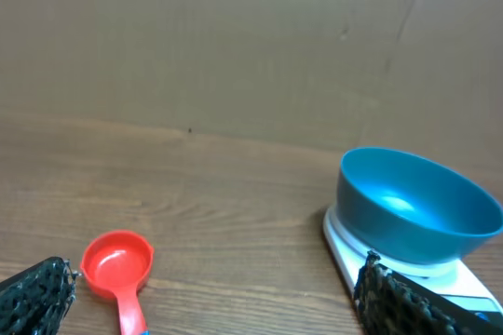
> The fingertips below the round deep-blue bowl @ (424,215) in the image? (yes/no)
Yes
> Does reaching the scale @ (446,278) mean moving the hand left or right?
right
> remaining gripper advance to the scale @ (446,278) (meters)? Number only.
0.171
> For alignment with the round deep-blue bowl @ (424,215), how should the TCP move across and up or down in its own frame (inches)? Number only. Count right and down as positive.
[10.6, 6.0]
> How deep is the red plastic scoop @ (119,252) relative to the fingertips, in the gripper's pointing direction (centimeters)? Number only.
17.1
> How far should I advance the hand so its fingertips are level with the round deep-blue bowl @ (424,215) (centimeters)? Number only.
25.2
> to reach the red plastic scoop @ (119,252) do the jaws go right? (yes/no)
No
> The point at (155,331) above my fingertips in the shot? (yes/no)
No
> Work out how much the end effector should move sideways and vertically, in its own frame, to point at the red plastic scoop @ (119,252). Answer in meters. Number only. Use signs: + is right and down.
[-0.101, 0.144]
